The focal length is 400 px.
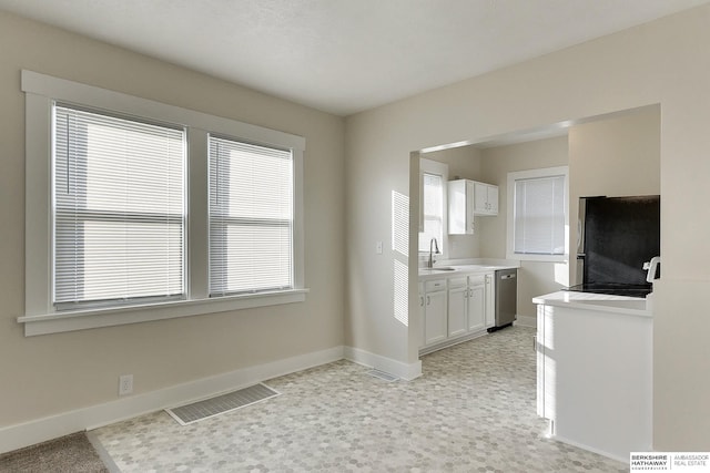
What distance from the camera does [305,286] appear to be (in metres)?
3.90

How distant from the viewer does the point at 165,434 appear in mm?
2553

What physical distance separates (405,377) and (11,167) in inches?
128

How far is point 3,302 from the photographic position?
2.32 meters

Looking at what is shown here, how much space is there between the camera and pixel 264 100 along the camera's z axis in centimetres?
357

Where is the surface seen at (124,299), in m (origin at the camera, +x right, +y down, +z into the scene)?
(-1.62, 0.44, 2.79)

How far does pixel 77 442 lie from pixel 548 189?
18.8ft

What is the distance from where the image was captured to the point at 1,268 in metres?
2.31

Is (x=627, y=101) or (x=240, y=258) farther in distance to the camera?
(x=240, y=258)

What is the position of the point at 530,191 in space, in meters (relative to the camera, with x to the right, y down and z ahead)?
(2.54, -0.66, 5.73)

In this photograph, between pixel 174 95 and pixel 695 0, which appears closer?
pixel 695 0

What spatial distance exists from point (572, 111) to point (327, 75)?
180cm

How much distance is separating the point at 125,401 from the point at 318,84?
2.81 meters

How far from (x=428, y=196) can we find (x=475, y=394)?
9.31 feet

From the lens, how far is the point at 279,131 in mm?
3662

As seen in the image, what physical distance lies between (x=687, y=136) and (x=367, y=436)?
2.55m

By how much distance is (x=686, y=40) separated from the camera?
2.19m

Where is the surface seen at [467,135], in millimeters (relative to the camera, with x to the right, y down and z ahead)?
(898, -805, 3164)

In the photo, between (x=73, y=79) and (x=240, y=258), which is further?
(x=240, y=258)

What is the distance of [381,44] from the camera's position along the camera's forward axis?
2645mm

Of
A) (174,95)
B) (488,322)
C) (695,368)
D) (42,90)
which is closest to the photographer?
(695,368)

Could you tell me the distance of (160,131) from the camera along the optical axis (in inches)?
116

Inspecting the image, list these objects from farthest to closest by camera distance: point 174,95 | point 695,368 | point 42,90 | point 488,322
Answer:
1. point 488,322
2. point 174,95
3. point 42,90
4. point 695,368
